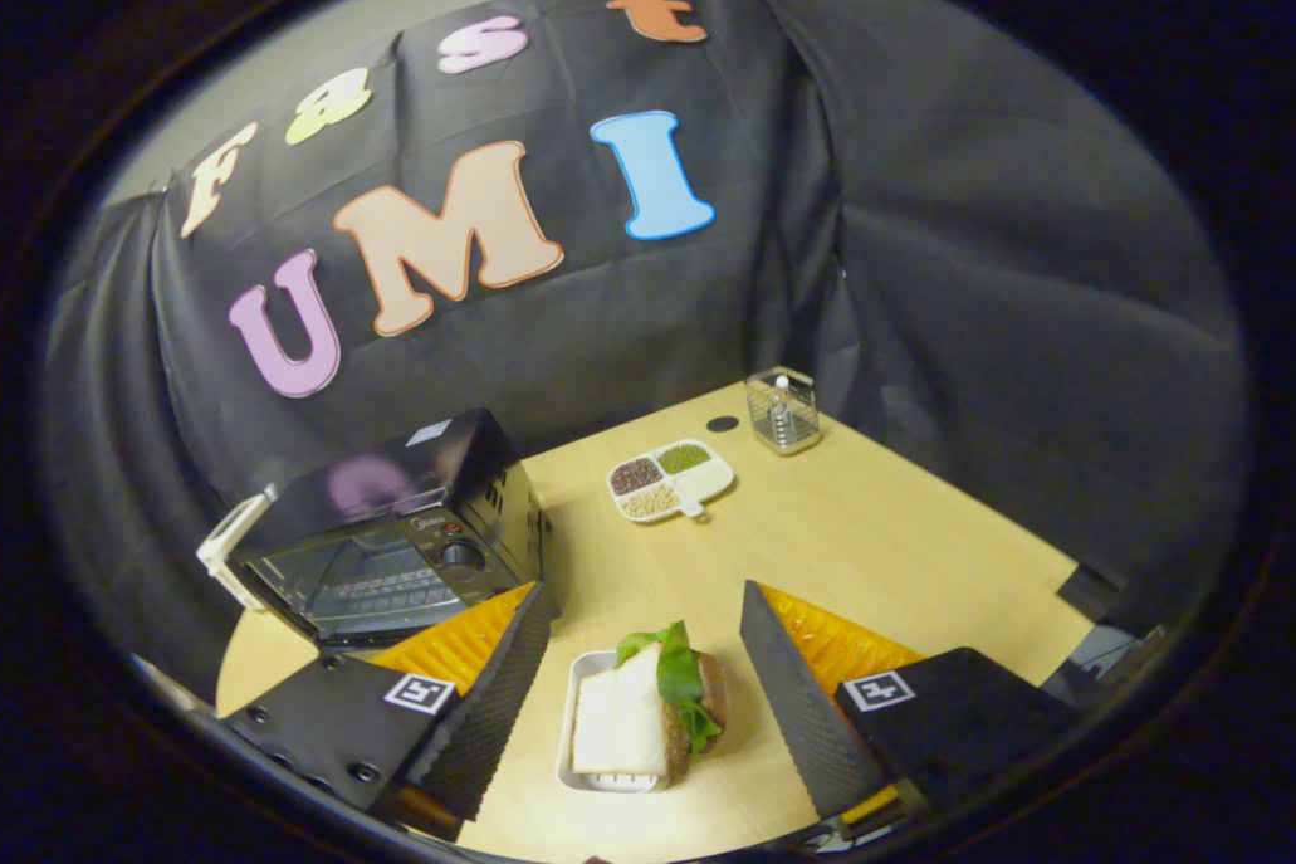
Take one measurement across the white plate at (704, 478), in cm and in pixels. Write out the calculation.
Real span ≈ 15.7 cm
Opposite edges: (615, 505), (725, 462)
Span in the image = √((725 − 615)² + (505 − 462)²) = 118 px
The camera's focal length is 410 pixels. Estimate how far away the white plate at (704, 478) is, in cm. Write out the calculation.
Depth = focal length × real span / span in the image = 410 × 15.7 / 118 = 54.6 cm
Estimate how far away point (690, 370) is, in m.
0.78
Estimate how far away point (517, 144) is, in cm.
52.0
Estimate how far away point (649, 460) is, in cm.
58.7
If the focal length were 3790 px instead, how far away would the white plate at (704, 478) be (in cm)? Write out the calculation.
Depth = focal length × real span / span in the image = 3790 × 15.7 / 118 = 504.3 cm
